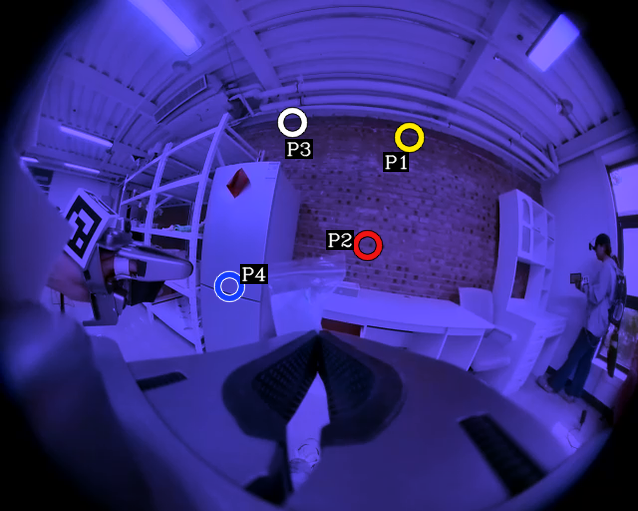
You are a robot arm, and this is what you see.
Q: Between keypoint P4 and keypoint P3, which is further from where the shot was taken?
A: Keypoint P3
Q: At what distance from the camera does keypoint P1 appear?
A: About 1.23m
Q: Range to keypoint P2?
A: About 1.33m
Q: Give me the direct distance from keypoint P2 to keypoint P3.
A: About 1.70m
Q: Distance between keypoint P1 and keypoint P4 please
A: About 2.14m
